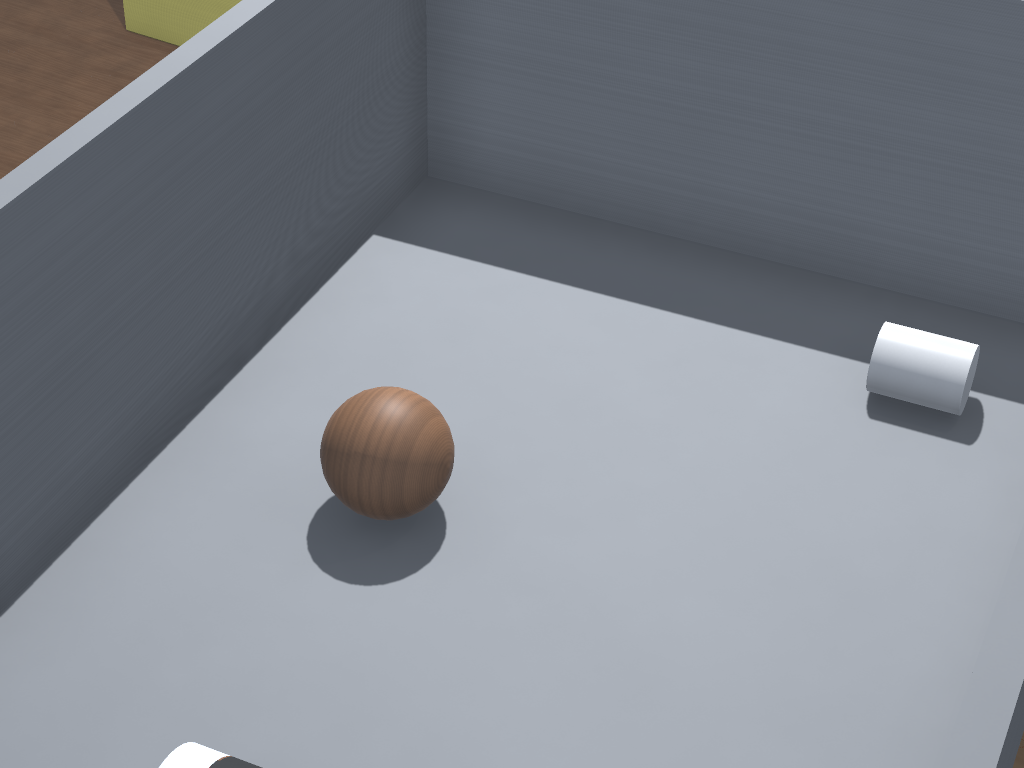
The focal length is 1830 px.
### How far does the cylinder at column 922, row 368 sit from the ball at column 387, row 453?
10.1 inches

### Find the distance between the cylinder at column 922, row 368 and the camera.
32.8 inches

### is the ball at column 387, row 453 closer than 40 inches to the camera
yes

### Can you tell how far pixel column 278, row 433 is from the camera?
32.7 inches

### What distance is pixel column 663, row 429 from the camera at?
33.0 inches

### What is the Euclidean distance between pixel column 1008, row 458 and pixel column 76, row 1?
103.8 inches

